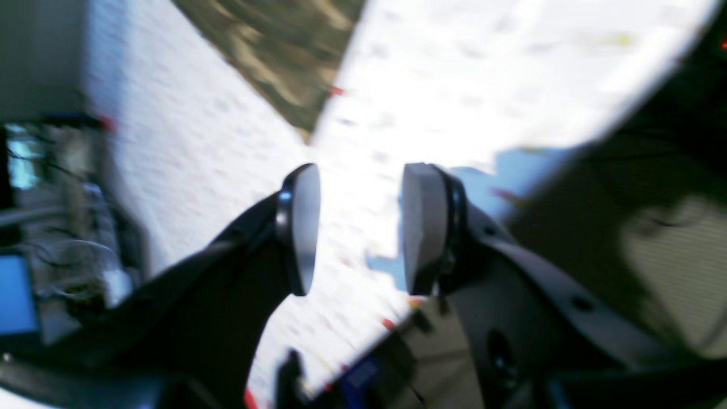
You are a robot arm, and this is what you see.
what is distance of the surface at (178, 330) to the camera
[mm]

roughly 57 mm

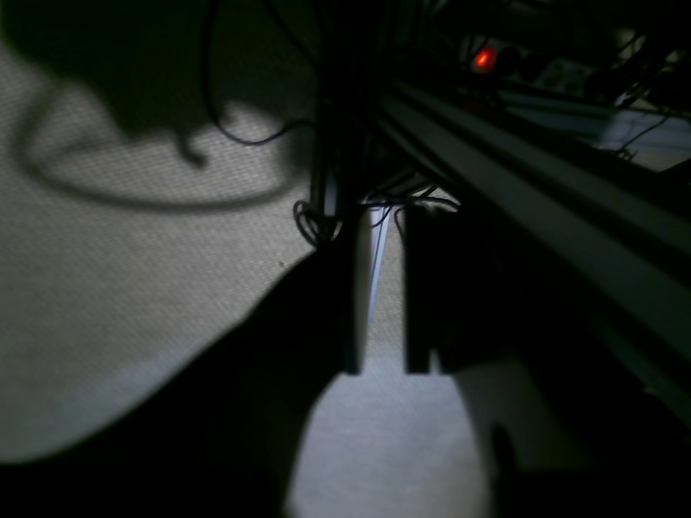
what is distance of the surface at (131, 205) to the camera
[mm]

roughly 657 mm

